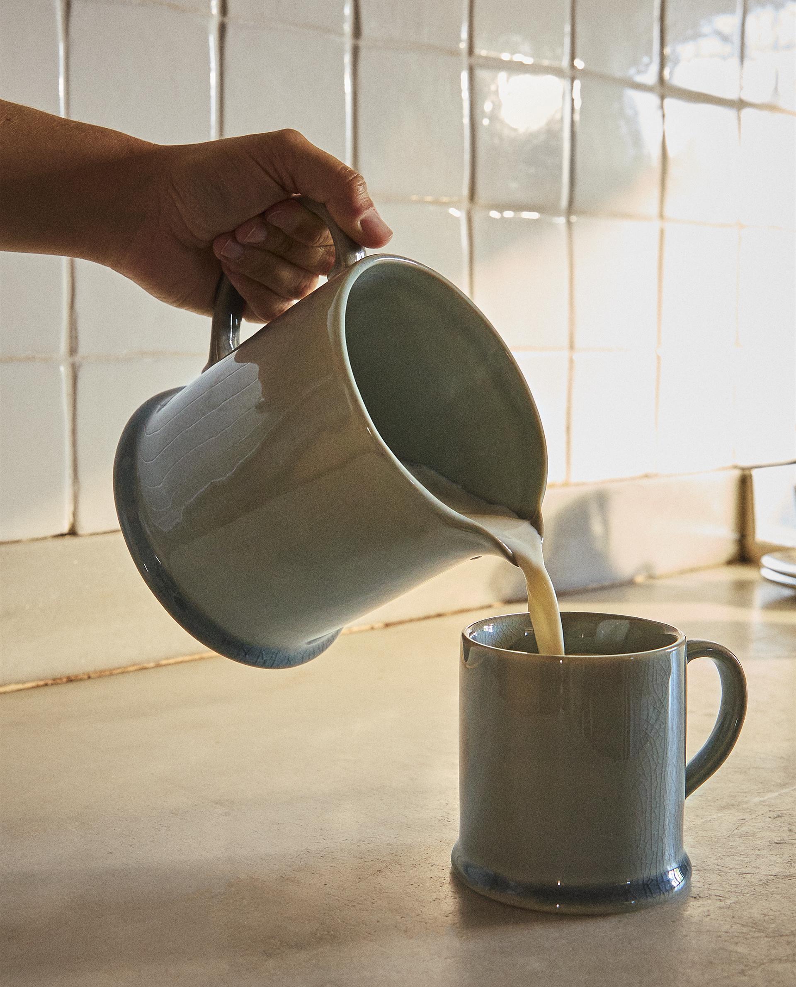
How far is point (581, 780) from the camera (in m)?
0.44
